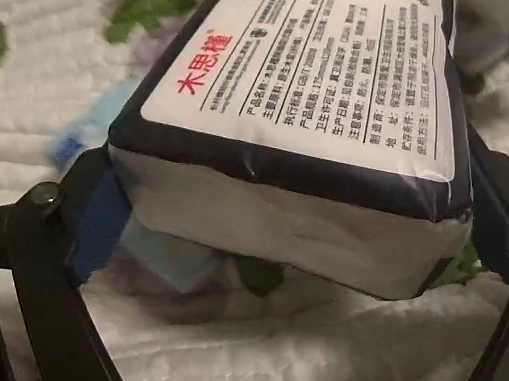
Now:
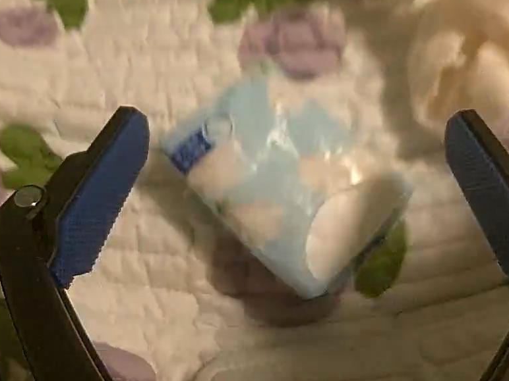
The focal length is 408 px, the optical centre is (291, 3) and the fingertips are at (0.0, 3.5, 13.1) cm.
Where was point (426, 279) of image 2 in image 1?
[312, 279]
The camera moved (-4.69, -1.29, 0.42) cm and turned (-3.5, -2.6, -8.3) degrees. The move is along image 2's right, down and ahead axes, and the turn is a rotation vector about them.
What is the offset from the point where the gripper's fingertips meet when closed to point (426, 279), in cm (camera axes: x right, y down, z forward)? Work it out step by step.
In image 1: (312, 279)
Lens distortion: too large to triangulate
Depth by eye ≈ 11.7 cm
Right of the camera ≈ 4.9 cm
Down from the camera ≈ 10.0 cm
Offset = (right, down, depth) - fingertips = (4.9, 10.0, 11.7) - (0.0, 3.5, 13.1) = (4.9, 6.5, -1.4) cm
Would closing now pinch that exact spot? no
